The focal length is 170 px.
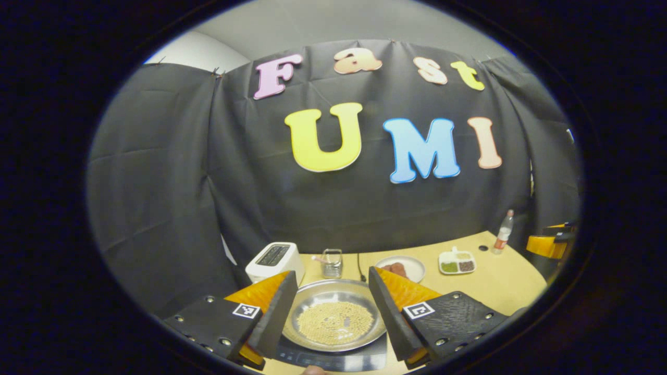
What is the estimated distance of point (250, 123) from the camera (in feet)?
2.314

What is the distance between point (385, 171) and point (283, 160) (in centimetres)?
46.0

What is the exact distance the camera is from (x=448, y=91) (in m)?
0.540

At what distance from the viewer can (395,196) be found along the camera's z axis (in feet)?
2.310

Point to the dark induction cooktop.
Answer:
(333, 359)

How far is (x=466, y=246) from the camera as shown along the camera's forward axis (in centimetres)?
59.4

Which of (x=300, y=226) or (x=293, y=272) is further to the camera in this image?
(x=300, y=226)

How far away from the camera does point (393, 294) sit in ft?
0.304

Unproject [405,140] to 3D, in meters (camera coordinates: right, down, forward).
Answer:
(0.307, -0.249, 0.642)

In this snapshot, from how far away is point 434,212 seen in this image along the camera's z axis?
696 mm

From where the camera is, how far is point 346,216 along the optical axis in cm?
75.2

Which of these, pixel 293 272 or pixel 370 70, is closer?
pixel 293 272

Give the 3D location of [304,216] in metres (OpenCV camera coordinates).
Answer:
(-0.140, 0.134, 0.777)

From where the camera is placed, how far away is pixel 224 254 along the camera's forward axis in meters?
0.747

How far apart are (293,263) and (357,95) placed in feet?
2.718

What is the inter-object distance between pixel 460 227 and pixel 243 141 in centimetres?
126.1

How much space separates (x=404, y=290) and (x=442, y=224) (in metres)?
0.792
